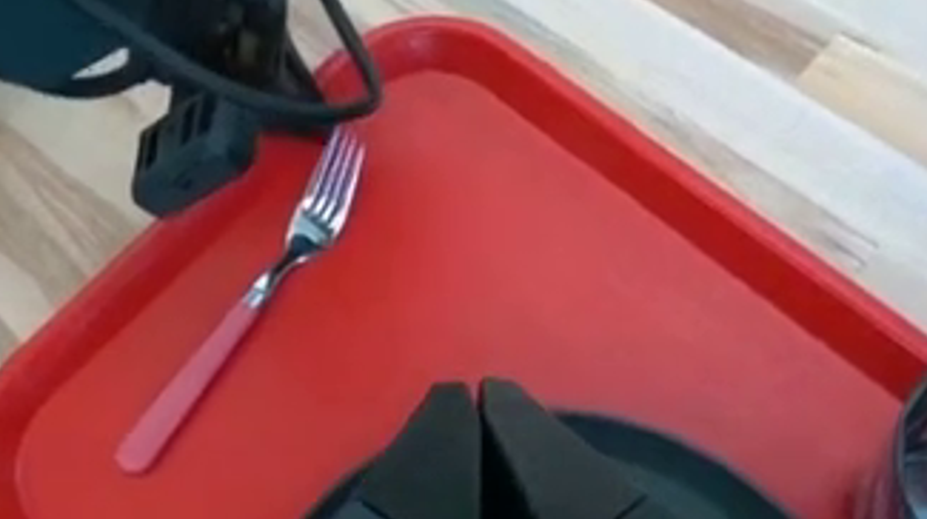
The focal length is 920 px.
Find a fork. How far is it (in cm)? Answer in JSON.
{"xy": [320, 215], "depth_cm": 47.0}
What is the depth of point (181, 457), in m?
0.44
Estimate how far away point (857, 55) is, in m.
0.44
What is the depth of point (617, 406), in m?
0.40
